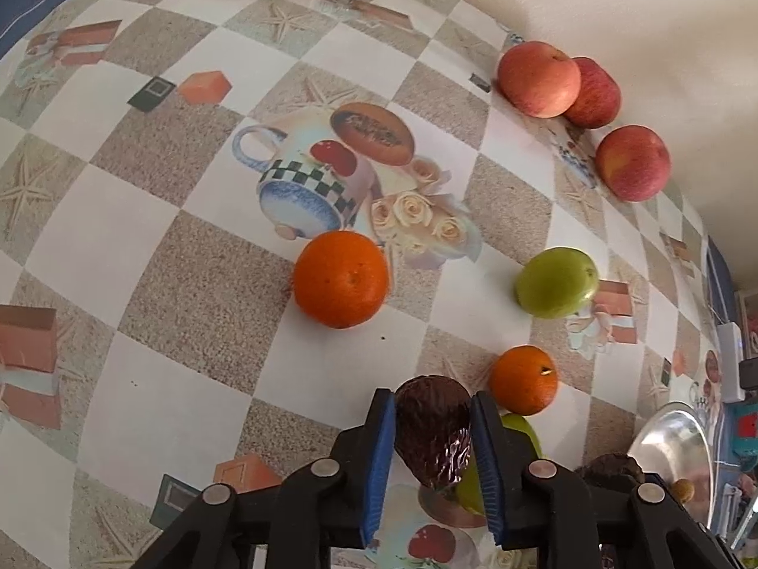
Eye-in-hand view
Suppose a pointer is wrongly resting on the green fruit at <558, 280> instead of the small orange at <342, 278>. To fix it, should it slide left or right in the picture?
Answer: left
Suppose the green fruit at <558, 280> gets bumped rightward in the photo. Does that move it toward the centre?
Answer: no
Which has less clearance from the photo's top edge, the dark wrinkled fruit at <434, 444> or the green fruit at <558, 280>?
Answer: the green fruit
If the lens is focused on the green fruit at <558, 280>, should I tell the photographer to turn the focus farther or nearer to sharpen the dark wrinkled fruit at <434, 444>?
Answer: nearer
